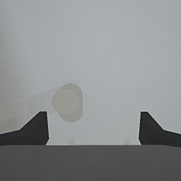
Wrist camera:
<question>How far must the arm move sideways so the gripper is aligned with the cylinder in millimetres?</question>
<answer>33mm left, roughly.</answer>
